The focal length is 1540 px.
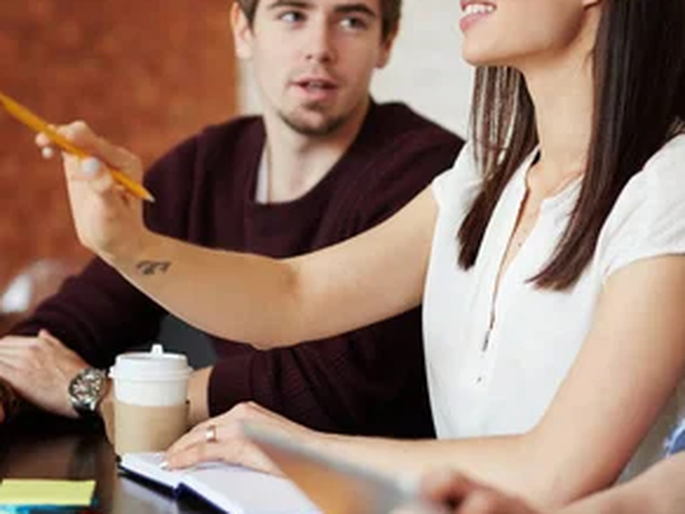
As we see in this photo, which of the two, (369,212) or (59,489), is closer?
(59,489)

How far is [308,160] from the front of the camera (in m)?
2.51

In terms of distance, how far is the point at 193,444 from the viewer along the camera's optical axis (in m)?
1.57

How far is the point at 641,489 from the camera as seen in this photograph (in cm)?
128

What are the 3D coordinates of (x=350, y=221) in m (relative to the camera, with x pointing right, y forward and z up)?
(0.01, 2.35, 0.05)

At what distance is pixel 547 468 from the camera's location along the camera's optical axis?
1.47 meters

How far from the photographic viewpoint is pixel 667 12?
1721mm

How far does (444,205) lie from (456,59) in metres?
2.13

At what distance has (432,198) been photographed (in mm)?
1985

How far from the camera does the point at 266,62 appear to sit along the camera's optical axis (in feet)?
8.26

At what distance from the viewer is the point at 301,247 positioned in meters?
2.45

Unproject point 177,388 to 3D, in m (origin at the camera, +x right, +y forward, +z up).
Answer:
(-0.18, 1.67, -0.14)

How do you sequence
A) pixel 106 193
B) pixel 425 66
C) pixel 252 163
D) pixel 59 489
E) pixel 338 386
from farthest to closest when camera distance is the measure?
pixel 425 66, pixel 252 163, pixel 338 386, pixel 106 193, pixel 59 489

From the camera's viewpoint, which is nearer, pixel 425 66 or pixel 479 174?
pixel 479 174

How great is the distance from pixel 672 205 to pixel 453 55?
2.51m

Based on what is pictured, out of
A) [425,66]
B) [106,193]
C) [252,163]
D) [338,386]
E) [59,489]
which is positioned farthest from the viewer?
[425,66]

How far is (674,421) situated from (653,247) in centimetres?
23

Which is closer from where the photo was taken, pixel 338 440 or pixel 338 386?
pixel 338 440

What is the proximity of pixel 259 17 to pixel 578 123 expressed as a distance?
0.92 m

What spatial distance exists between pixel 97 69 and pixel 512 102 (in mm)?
3162

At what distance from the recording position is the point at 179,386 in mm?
1671

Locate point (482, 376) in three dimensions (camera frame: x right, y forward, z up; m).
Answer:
(0.16, 1.80, -0.14)

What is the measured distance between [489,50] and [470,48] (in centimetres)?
2
